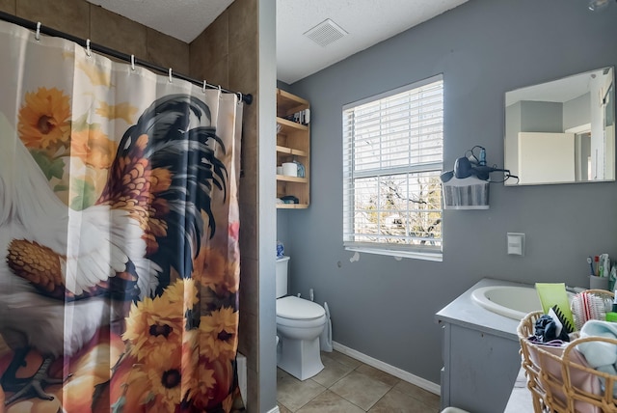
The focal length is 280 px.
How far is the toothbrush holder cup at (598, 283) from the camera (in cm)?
124.8
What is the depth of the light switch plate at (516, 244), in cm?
153.4
